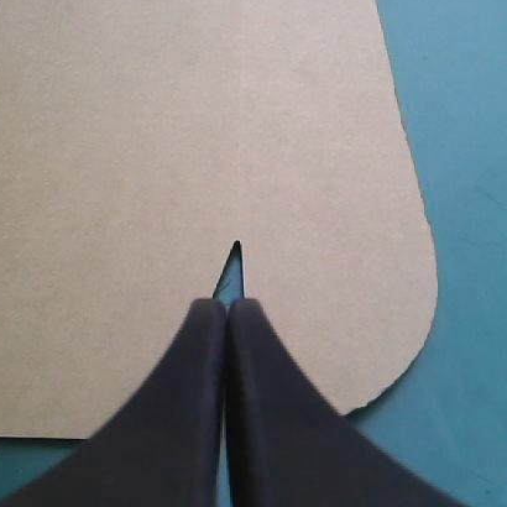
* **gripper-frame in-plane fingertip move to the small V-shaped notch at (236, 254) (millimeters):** 7 to the right; 72 down
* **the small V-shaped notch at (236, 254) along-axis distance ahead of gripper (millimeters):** 176
